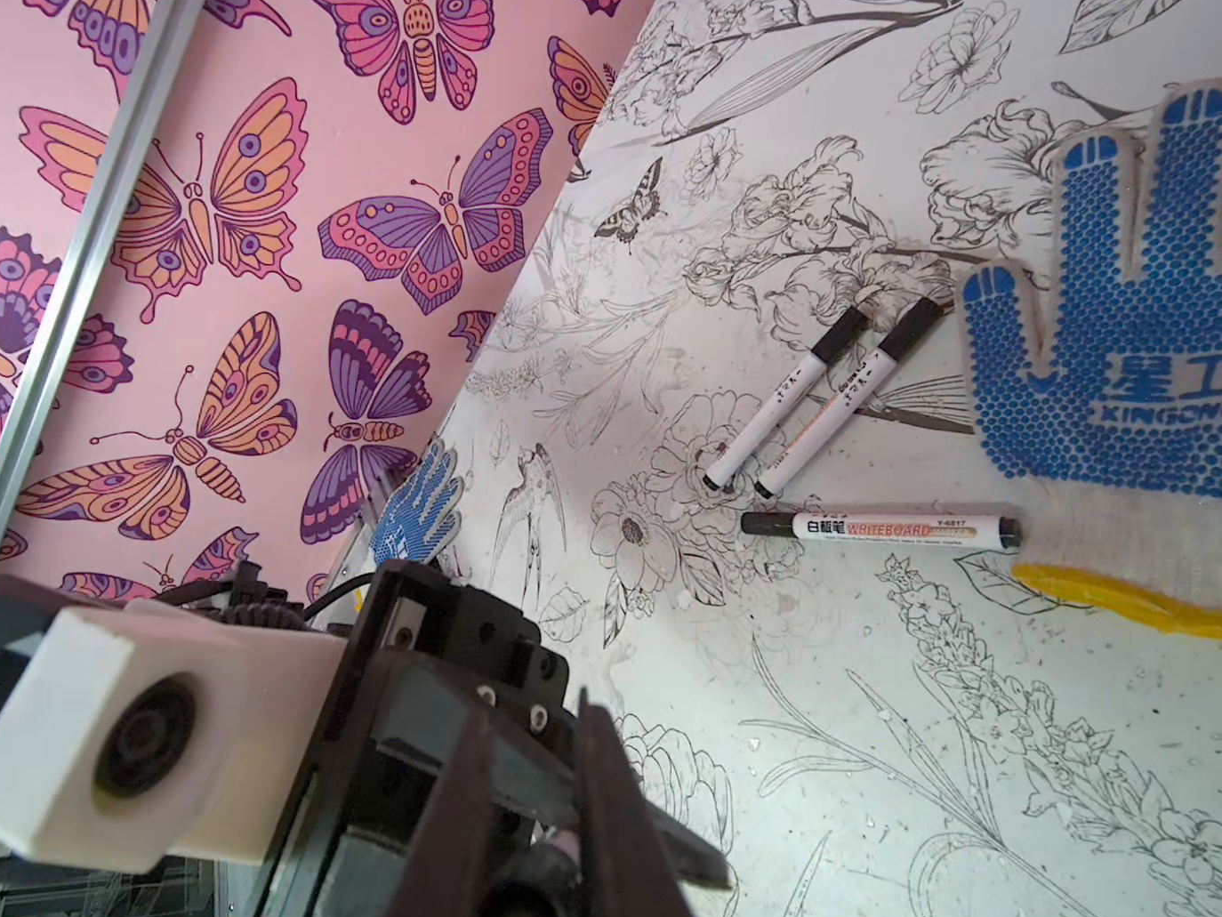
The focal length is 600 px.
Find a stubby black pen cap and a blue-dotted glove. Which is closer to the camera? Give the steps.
Stubby black pen cap: at (922, 315), depth ≈ 32.8 cm
Blue-dotted glove: at (1106, 407), depth ≈ 26.3 cm
Depths: 26.3 < 32.8
Closer to the camera: blue-dotted glove
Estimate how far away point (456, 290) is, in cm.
75.3
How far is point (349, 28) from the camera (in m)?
0.594
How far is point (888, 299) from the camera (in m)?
0.355
